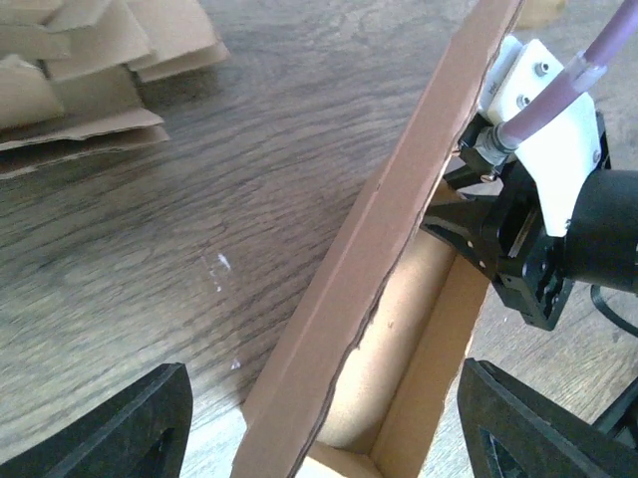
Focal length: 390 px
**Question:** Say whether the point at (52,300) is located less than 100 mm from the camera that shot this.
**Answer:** no

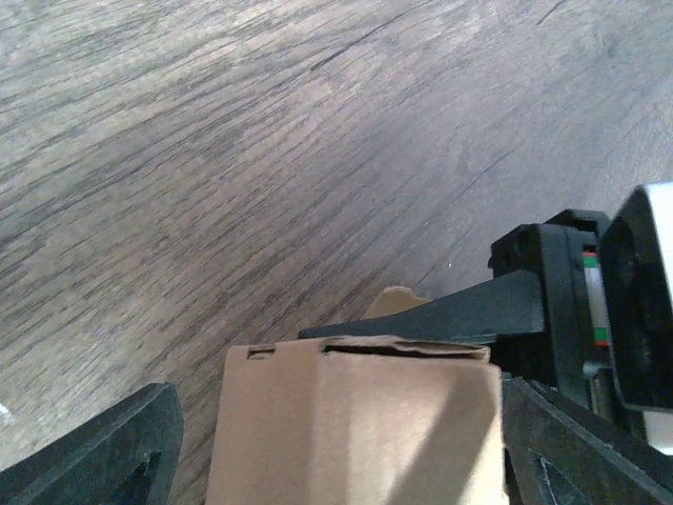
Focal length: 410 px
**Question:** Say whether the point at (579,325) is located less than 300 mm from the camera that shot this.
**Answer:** yes

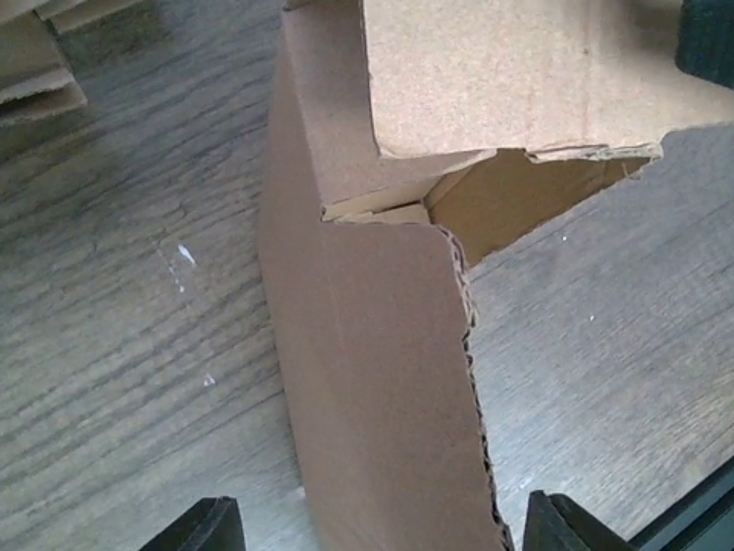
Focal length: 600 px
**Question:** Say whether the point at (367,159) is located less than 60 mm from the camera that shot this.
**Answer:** no

